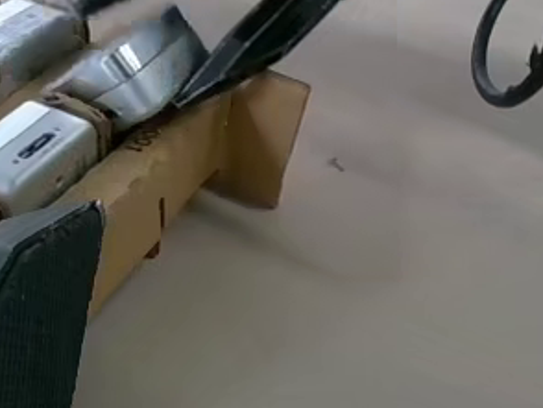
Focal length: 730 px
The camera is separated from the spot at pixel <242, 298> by 9.1 inches.
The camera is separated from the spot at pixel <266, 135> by 10.0 inches.
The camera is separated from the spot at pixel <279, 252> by 9.7 inches.
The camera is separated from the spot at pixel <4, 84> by 9.4 inches.
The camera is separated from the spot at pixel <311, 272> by 9.5 inches.
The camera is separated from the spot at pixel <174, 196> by 9.6 inches.
